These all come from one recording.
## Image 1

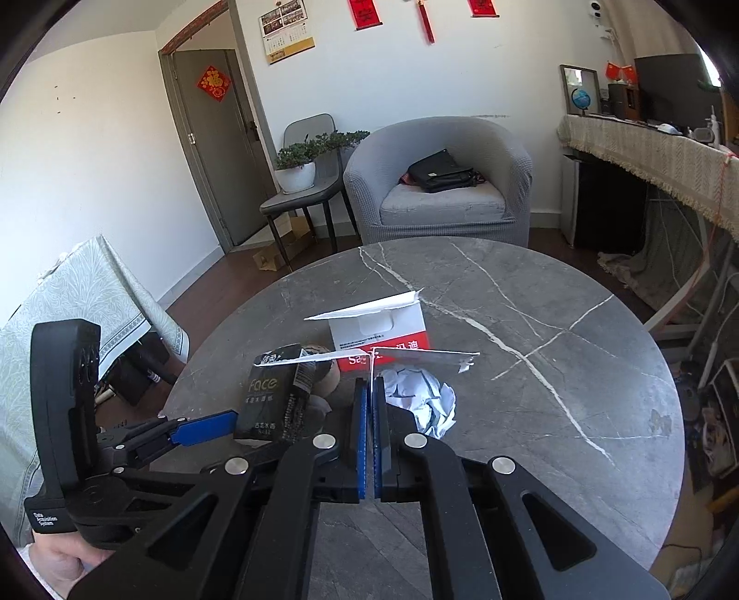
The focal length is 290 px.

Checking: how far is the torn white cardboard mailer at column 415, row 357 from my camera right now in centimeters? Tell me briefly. Approximately 13.8 centimeters.
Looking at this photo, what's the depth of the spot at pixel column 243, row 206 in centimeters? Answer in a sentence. It's roughly 233.1 centimeters from the lens.
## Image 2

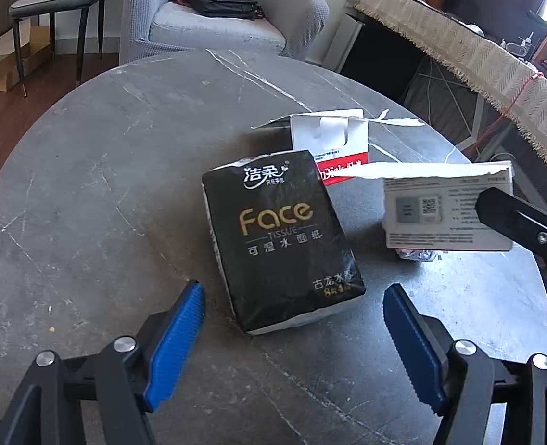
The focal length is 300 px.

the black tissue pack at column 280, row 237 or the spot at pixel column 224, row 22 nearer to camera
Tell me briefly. Looks like the black tissue pack at column 280, row 237.
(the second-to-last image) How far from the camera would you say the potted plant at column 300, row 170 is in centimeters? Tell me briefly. Roughly 127.0 centimeters.
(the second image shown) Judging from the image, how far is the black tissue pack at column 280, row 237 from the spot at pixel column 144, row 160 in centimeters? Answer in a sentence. It comes to 10.5 centimeters.
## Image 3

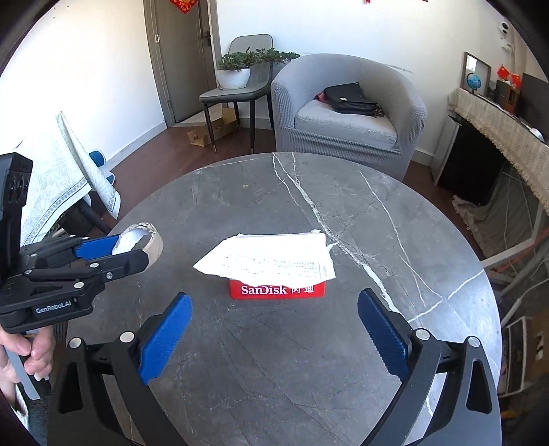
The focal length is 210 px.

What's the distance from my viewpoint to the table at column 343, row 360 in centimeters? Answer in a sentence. The camera is 12.5 centimeters from the table at column 343, row 360.
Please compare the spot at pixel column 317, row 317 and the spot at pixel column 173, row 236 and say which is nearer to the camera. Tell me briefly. The spot at pixel column 317, row 317.
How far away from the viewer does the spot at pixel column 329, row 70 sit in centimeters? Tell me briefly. Roughly 95.9 centimeters.
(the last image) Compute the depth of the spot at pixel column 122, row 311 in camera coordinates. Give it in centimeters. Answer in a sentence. That's 15.1 centimeters.
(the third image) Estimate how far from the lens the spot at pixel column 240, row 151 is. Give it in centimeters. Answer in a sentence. It's about 136.2 centimeters away.
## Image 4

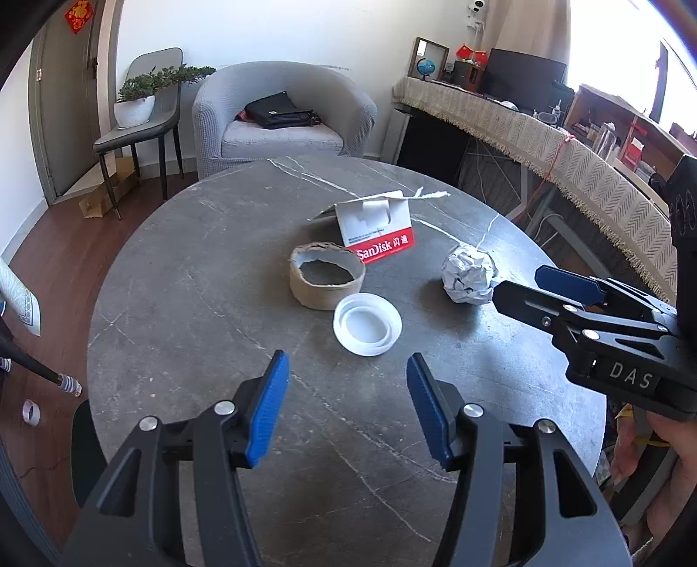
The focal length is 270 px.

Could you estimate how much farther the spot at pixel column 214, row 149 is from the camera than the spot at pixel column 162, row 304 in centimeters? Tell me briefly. 64.5 centimeters more distance.
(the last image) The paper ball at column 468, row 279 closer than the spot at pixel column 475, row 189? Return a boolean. true
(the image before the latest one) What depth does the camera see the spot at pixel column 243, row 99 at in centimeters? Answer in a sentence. Its depth is about 101.5 centimeters.
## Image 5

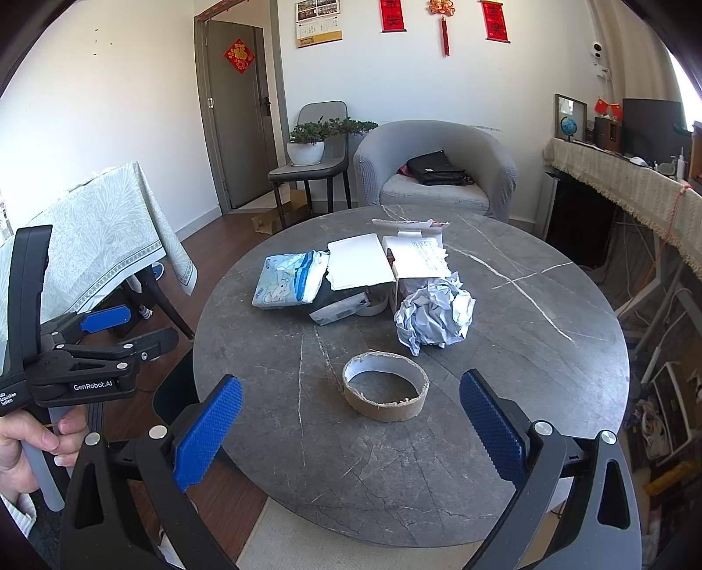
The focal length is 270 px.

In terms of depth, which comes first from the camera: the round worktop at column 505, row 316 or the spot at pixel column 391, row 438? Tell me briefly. Going with the spot at pixel column 391, row 438.
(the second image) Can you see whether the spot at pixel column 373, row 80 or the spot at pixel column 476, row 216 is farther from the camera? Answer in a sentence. I'd go with the spot at pixel column 373, row 80.
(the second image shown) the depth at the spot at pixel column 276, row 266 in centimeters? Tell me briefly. About 11.2 centimeters from the camera.
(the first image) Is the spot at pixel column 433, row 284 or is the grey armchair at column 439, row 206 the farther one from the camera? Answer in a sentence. It would be the grey armchair at column 439, row 206.
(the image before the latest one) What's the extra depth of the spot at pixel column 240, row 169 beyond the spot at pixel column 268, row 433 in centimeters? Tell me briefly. About 20.9 centimeters.
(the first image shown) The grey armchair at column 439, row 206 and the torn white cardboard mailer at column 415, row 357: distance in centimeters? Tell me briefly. Straight line: 94.0 centimeters.
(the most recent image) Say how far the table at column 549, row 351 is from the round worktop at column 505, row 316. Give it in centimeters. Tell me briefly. Estimated: 5.6 centimeters.
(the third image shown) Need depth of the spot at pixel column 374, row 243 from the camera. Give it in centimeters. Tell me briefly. Roughly 19.2 centimeters.
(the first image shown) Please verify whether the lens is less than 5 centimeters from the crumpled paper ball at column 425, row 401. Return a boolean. false
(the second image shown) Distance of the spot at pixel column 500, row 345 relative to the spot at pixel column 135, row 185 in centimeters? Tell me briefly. ~26.2 centimeters
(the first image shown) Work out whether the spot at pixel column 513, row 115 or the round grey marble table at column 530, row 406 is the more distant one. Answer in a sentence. The spot at pixel column 513, row 115, it's more distant.
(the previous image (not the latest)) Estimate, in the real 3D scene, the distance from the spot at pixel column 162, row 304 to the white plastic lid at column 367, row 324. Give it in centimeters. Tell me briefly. About 13.5 centimeters.
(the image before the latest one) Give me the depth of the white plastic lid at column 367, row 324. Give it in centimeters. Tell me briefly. 16.3 centimeters or so.
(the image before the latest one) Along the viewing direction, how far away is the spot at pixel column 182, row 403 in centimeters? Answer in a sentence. It's roughly 10.9 centimeters from the lens.
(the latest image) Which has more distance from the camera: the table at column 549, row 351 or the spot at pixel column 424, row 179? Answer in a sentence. The spot at pixel column 424, row 179 is further.
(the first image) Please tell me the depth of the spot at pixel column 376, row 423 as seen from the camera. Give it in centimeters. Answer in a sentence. I'd say 9.3 centimeters.
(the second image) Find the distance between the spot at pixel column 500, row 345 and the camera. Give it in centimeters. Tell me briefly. 15.1 centimeters or so.
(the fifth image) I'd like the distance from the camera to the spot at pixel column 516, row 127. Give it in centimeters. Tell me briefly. Approximately 113.9 centimeters.
